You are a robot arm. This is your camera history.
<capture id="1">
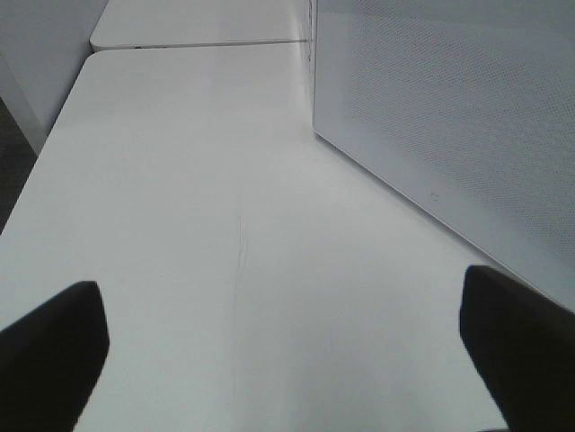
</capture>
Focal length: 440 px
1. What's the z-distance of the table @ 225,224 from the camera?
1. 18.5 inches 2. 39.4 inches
1
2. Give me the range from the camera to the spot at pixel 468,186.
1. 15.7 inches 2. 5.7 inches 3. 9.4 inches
1
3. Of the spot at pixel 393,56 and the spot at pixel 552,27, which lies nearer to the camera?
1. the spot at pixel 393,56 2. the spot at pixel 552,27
2
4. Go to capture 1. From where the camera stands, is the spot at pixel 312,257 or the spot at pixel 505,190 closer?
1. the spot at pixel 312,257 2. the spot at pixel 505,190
2
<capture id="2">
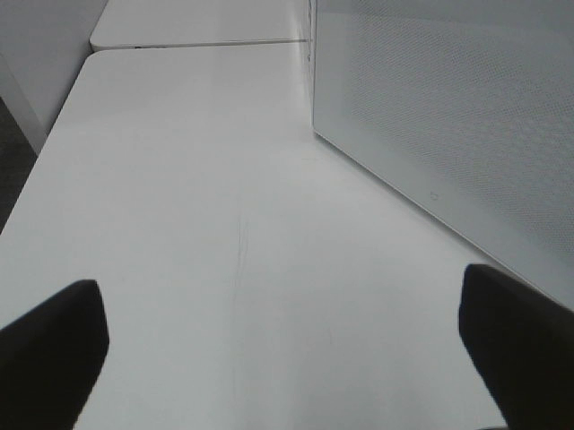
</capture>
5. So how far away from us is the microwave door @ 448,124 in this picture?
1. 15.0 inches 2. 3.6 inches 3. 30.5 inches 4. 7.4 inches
1
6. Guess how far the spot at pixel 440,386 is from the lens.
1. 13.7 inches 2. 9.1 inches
1
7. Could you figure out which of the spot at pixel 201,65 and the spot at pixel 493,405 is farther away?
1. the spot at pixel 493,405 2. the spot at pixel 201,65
2
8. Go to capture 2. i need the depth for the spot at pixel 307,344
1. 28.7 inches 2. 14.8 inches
2
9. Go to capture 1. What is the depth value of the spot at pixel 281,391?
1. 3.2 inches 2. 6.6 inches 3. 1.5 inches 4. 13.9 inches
4
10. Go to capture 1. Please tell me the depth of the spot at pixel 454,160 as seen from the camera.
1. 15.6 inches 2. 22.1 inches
1
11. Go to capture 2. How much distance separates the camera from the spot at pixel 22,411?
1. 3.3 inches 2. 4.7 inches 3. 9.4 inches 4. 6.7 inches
1
